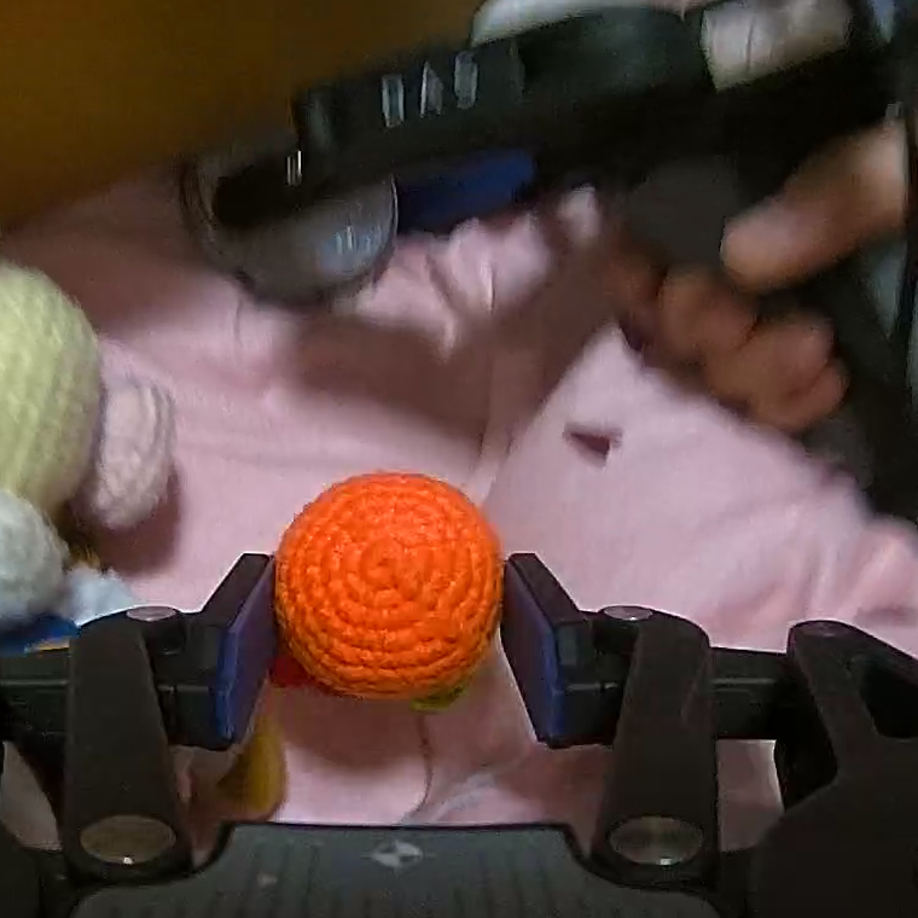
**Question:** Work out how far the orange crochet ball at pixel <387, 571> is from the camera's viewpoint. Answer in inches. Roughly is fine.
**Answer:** ~5 in

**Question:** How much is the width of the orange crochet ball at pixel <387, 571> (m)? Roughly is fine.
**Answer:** ~0.03 m

